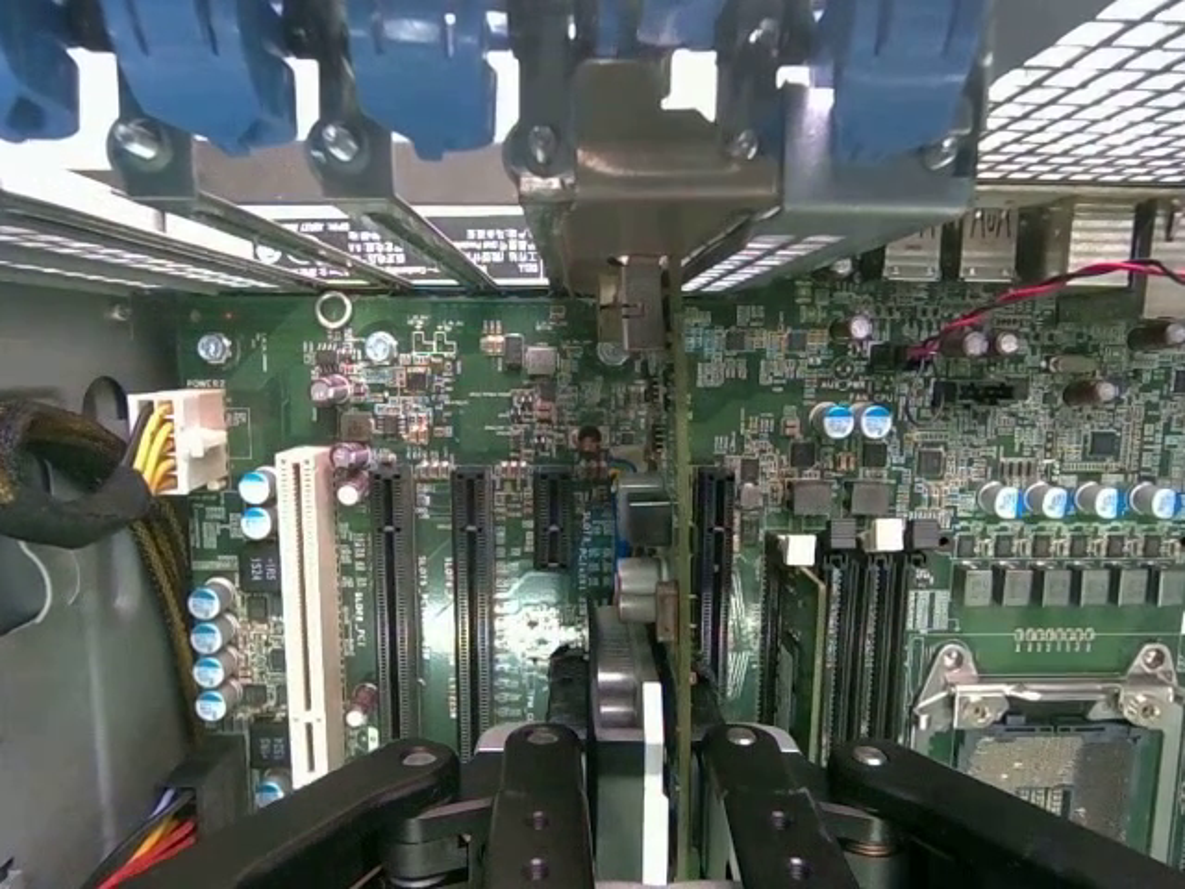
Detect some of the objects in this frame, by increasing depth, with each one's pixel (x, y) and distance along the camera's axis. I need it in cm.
- black cable bundle: [117, 497], 14.1 cm
- red wire: [928, 349], 16.4 cm
- white power connector: [199, 441], 16.6 cm
- red wire: [180, 838], 17.0 cm
- green motherboard: [863, 578], 18.8 cm

